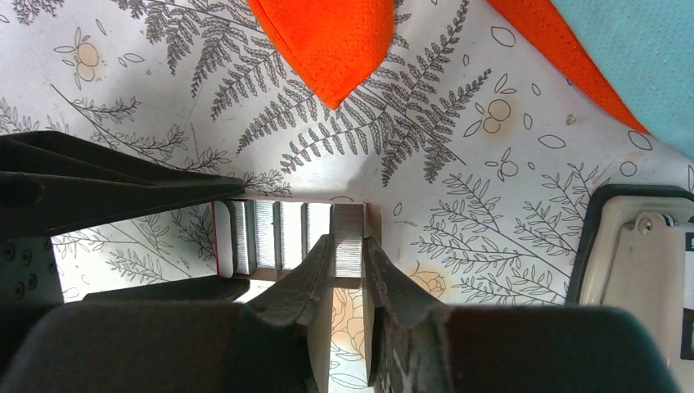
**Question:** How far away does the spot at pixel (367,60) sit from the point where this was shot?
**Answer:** 12.6 centimetres

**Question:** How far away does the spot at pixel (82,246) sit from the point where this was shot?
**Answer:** 18.6 centimetres

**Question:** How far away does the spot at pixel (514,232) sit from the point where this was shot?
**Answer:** 15.2 centimetres

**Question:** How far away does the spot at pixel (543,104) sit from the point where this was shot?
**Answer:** 13.6 centimetres

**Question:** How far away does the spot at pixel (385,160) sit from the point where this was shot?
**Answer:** 15.1 centimetres

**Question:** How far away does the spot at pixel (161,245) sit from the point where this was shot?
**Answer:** 17.9 centimetres

